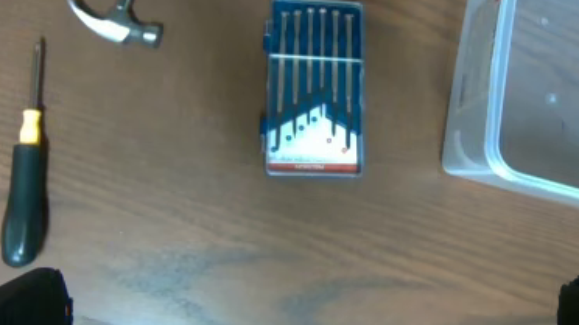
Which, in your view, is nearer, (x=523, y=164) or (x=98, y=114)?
(x=98, y=114)

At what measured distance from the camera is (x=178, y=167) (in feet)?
1.166

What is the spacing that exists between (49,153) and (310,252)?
7.45 inches

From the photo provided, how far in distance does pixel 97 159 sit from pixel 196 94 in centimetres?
8.0

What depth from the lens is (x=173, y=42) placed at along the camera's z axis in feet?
1.193

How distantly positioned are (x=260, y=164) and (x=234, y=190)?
2.6 cm

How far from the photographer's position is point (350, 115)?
0.365m

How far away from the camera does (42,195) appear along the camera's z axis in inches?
13.49

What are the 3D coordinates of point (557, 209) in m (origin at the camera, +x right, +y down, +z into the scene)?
(0.210, 0.036, 0.386)

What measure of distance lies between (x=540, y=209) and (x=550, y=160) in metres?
0.039

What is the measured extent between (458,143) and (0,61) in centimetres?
31.8

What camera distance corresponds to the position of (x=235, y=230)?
35.6cm

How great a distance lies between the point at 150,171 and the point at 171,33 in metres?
0.101

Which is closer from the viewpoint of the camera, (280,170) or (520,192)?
(280,170)

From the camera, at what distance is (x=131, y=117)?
355mm

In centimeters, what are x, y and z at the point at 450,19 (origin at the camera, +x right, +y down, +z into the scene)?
(13.0, -11.5, 39.3)

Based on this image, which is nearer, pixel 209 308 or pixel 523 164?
pixel 209 308

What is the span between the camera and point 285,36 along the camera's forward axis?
0.362m

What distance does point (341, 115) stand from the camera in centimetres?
36.5

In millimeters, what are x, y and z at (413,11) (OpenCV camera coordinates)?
(98, -120, 389)

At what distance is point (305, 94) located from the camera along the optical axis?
363 millimetres
